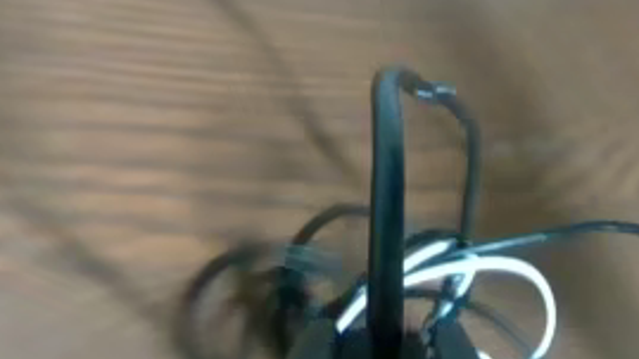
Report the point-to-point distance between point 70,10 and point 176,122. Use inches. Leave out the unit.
2.7
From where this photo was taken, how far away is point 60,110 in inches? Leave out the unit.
13.2
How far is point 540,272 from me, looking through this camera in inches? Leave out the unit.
20.7
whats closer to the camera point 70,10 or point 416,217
point 70,10
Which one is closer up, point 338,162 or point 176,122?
point 176,122
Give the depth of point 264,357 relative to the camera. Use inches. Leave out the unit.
14.8
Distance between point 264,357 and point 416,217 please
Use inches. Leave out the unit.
5.2
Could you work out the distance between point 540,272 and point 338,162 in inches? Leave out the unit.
7.3
